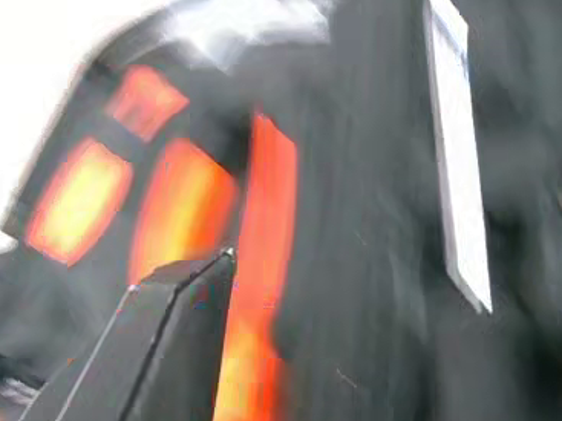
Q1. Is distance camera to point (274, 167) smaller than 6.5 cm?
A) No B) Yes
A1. A)

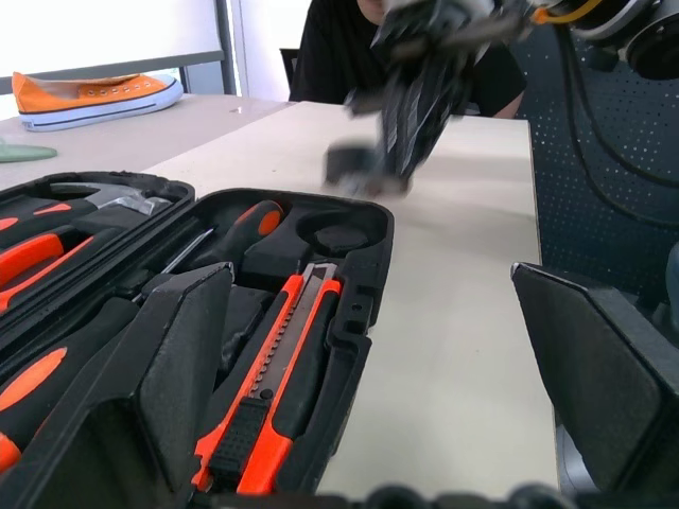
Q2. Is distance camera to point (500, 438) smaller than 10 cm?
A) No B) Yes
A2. A)

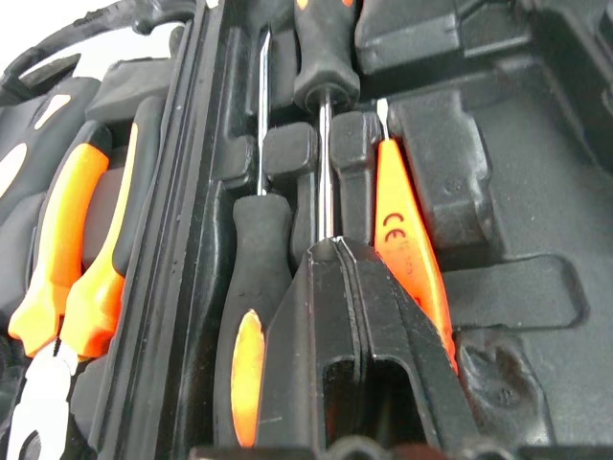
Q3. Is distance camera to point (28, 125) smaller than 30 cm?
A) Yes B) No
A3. A)

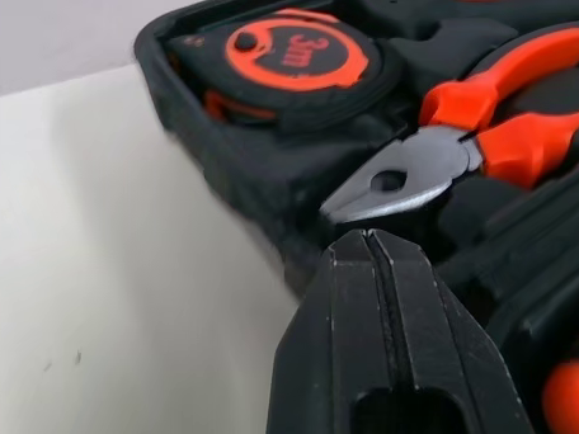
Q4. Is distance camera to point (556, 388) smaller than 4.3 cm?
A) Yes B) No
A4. B)

